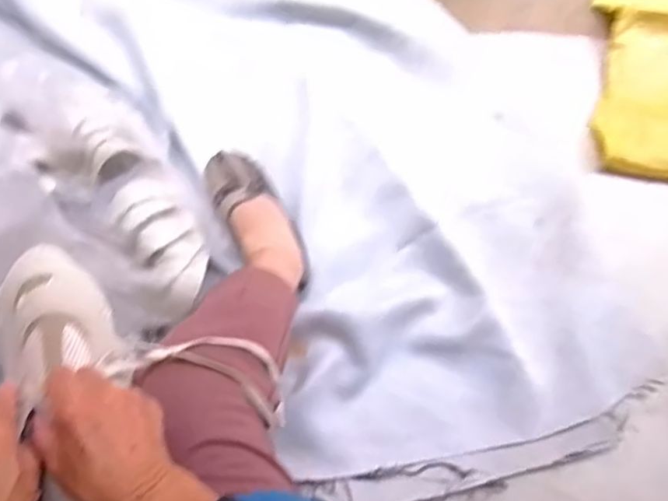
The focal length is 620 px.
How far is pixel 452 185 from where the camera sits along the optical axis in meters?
1.021

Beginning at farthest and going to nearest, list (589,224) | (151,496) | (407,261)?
(589,224) → (407,261) → (151,496)

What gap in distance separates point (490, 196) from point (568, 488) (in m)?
0.425

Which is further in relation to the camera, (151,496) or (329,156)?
(329,156)

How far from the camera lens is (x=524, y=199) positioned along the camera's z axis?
103.9 cm

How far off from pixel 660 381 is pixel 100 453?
876 millimetres

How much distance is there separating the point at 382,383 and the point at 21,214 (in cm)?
52.1

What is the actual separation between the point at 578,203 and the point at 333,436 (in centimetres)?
52.1

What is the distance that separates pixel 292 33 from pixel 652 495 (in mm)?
848

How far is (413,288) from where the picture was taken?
0.941 m

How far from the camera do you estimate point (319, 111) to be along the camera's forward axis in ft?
3.139

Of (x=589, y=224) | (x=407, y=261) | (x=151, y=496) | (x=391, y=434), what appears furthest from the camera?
(x=589, y=224)

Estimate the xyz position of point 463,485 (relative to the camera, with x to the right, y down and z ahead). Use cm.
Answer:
(16.1, 30.9, 85.3)

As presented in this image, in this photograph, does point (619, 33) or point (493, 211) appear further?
point (619, 33)

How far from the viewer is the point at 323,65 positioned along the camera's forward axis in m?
1.002

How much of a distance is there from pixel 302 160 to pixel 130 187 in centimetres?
29.2

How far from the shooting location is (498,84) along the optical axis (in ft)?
3.695

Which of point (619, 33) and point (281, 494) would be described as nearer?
point (281, 494)

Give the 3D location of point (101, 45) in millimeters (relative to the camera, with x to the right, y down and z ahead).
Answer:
(-365, -323, 937)

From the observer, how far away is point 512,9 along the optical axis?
4.011 ft

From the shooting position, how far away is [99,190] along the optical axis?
730mm

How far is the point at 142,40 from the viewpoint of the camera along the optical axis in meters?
0.963

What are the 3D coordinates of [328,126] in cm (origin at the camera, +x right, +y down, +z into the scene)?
(-1.7, -18.2, 95.6)
